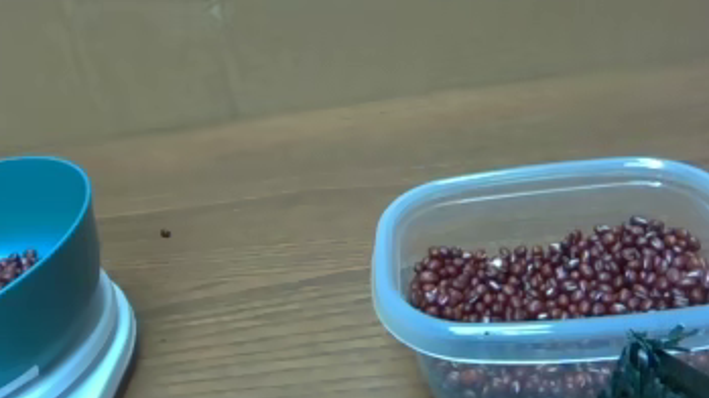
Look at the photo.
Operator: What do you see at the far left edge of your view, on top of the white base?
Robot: A teal bowl
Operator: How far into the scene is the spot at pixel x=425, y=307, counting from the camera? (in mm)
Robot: 312mm
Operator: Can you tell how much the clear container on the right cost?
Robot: No, I can't tell its price.
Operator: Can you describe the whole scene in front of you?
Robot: I see a wooden surface with a clear plastic container of small dark red beans on the right. On the left, partly out of view, a teal bowl with some of the same beans sits on a white base. A small dark speck lies on the wood between them.
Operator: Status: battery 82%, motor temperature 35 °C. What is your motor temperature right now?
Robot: 35 °C
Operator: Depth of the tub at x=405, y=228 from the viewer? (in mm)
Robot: 330mm
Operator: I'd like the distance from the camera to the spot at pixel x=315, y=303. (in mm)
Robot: 390mm
